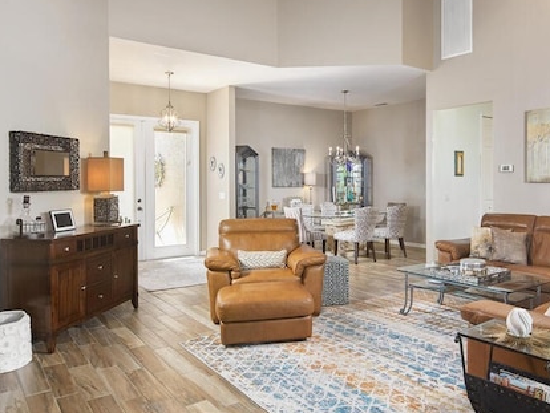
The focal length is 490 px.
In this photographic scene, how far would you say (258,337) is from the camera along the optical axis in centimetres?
394

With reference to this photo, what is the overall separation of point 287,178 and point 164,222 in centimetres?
279

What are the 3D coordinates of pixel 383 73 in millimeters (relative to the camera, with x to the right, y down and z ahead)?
(1619, -1961, 7210)

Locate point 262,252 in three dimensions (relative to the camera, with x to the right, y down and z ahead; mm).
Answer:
(-119, 481, 4983)

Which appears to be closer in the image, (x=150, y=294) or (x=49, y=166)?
(x=49, y=166)

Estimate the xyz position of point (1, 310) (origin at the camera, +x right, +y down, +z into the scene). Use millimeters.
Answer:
(-2211, 856, 4165)

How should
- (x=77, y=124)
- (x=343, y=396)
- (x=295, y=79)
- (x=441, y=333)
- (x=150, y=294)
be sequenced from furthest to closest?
(x=295, y=79), (x=150, y=294), (x=77, y=124), (x=441, y=333), (x=343, y=396)

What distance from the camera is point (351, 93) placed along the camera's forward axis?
344 inches

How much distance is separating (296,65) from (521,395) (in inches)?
221

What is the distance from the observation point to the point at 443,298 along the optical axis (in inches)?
203

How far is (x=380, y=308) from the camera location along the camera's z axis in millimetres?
5045

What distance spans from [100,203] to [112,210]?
136 millimetres

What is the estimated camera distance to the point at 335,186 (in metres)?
10.6

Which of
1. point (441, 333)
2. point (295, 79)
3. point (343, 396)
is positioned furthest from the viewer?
point (295, 79)

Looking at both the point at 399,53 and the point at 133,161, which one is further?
the point at 133,161

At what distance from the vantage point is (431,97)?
6983mm

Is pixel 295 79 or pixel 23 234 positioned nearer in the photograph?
pixel 23 234

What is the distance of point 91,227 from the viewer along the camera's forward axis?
16.4 feet

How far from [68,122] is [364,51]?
12.7ft

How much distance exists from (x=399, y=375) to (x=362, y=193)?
25.0ft

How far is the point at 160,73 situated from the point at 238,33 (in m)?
1.48

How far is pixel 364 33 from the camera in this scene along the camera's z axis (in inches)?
263

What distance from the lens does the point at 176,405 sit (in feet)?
9.78
